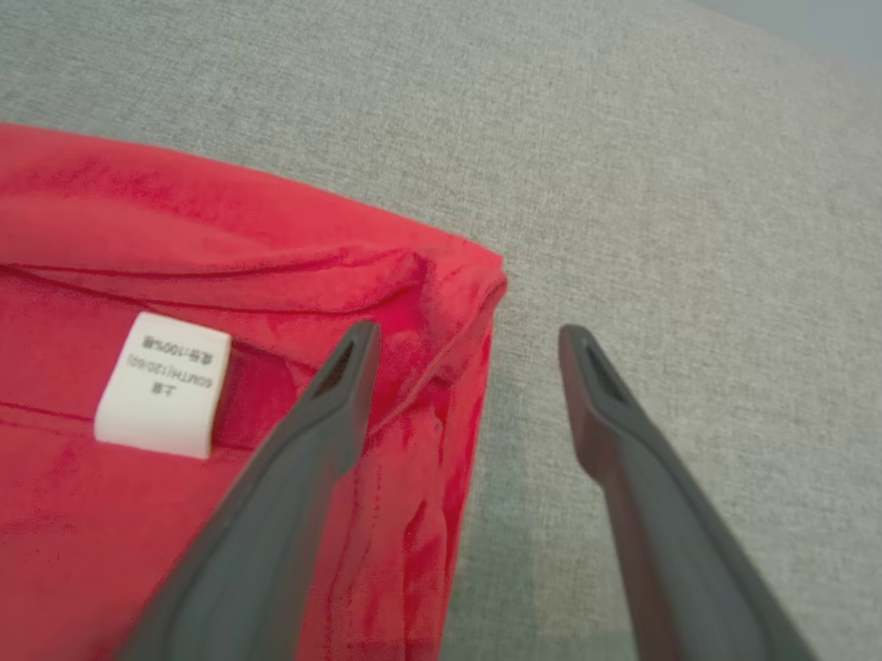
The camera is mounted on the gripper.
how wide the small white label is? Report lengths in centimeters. 2.4
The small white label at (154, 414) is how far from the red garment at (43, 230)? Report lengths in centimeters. 5.1
